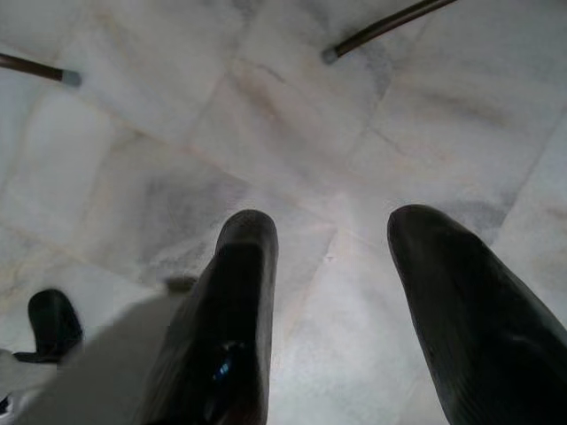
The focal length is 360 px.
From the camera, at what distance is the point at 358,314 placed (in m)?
0.65

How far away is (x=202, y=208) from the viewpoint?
64.5 cm

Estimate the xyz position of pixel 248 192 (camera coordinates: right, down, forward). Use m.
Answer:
(-0.066, -0.031, 0.650)

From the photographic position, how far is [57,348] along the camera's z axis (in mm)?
576

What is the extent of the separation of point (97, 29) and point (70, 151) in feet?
0.74

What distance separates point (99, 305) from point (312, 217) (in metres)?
0.41

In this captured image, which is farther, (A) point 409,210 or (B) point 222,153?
(B) point 222,153

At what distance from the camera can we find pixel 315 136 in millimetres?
658

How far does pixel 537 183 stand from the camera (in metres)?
0.68

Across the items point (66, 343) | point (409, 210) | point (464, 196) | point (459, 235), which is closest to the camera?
point (459, 235)

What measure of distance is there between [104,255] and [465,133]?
70.0cm

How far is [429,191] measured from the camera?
26.29 inches

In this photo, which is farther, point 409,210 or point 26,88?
point 26,88

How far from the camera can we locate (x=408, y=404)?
2.158ft

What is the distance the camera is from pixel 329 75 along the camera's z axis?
66.2cm

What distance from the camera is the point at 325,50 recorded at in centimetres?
66.3

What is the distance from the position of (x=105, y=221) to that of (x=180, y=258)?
0.15 metres

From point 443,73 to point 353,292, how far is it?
0.45 m

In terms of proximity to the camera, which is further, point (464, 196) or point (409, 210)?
point (464, 196)

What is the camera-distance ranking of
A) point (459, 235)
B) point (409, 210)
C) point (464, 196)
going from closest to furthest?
1. point (459, 235)
2. point (409, 210)
3. point (464, 196)

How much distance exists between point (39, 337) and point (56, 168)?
0.29 meters

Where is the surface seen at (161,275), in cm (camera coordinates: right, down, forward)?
(-22.0, 11.8, 63.7)

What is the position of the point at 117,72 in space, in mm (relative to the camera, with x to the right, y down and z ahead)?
(-302, -248, 641)
